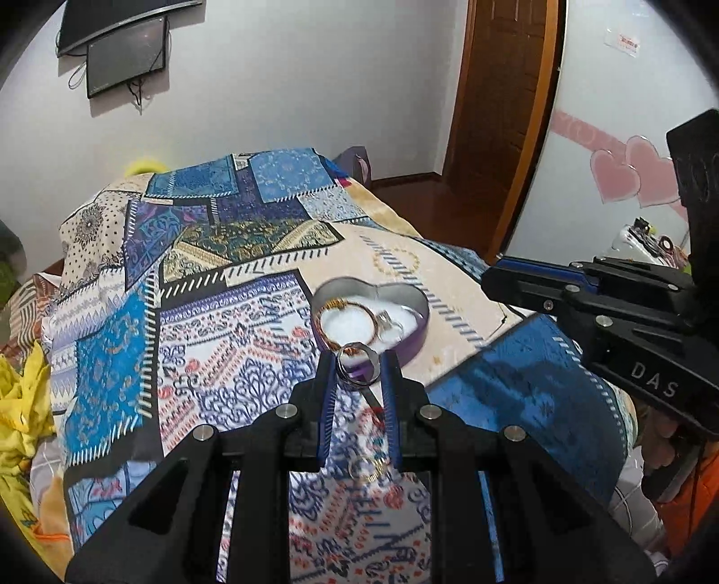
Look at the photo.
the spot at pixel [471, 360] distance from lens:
21 cm.
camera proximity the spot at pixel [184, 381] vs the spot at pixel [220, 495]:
The spot at pixel [220, 495].
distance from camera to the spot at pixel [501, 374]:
19 cm.
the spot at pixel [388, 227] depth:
59 cm.
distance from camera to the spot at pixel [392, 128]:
162 cm.
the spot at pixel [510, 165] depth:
148 cm.
